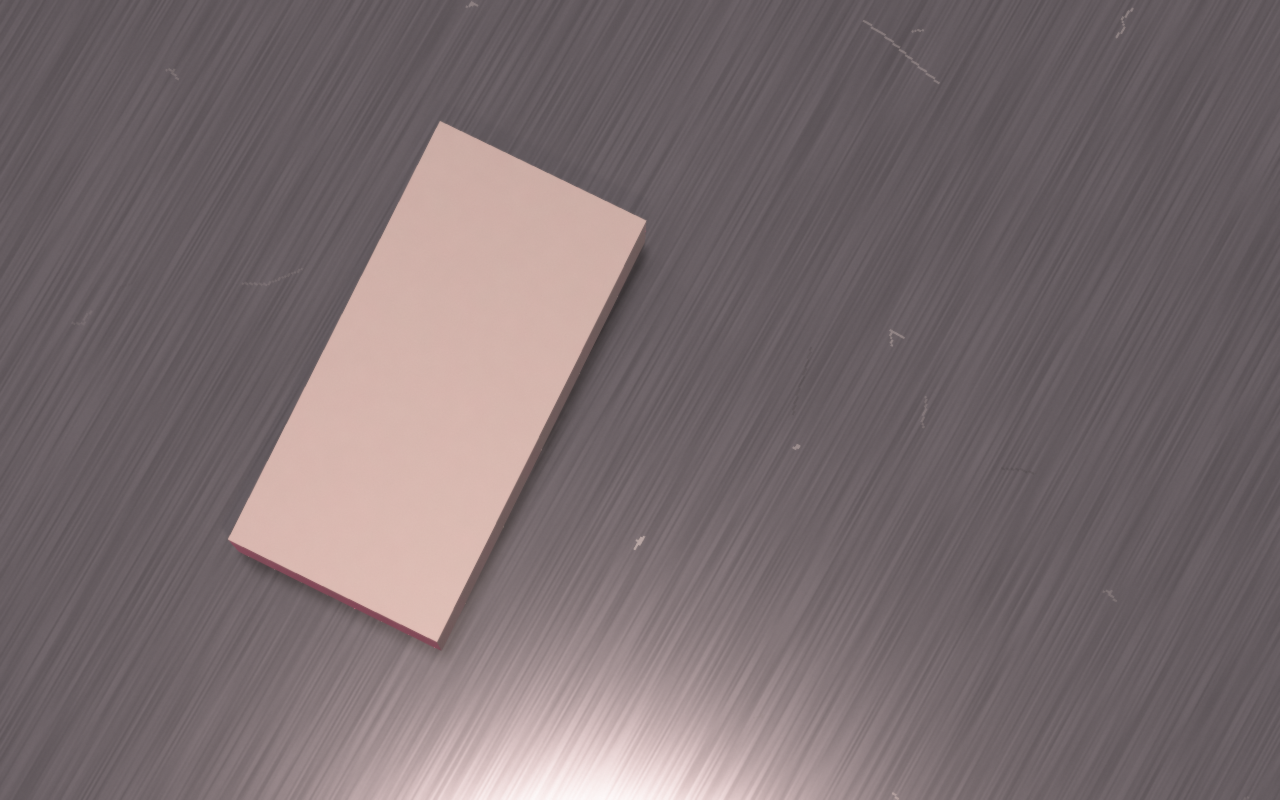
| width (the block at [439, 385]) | 5.2 centimetres |
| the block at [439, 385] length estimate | 10.3 centimetres |
